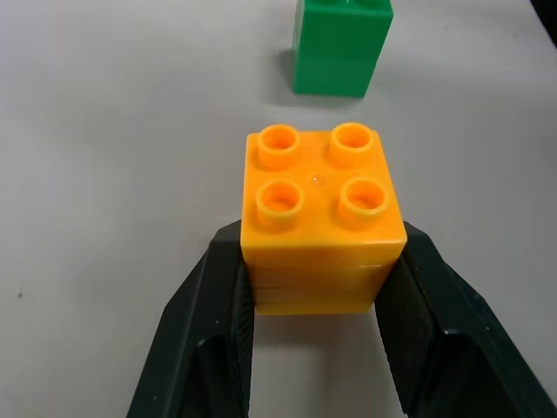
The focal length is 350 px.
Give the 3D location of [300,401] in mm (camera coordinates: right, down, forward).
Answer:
(6, 48, 85)

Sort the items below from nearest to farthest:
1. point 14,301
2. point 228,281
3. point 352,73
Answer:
1. point 228,281
2. point 14,301
3. point 352,73

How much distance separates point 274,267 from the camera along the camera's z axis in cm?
7.5

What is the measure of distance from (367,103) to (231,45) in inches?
2.76

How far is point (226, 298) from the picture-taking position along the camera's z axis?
0.209 ft

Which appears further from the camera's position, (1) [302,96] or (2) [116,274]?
(1) [302,96]

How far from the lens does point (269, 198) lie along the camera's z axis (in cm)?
7.3

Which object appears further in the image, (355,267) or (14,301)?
(14,301)

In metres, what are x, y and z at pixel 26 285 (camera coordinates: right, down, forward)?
(-0.076, 0.023, 0.102)

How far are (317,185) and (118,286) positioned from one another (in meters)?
0.068

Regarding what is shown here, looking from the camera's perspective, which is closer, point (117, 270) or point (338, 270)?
point (338, 270)

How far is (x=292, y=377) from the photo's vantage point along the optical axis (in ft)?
0.286

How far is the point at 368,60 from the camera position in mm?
131

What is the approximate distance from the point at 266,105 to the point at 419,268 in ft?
0.327

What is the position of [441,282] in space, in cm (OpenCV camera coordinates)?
(3.1, 1.4, 6.6)

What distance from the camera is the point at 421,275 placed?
68 millimetres

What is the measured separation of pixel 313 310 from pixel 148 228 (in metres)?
0.060

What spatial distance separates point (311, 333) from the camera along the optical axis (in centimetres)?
9.0

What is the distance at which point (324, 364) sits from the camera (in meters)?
0.088

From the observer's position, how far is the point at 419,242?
0.076 m

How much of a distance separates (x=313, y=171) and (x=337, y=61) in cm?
7.3

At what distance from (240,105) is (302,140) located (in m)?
0.069

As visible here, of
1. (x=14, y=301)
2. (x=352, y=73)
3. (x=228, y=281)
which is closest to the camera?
(x=228, y=281)
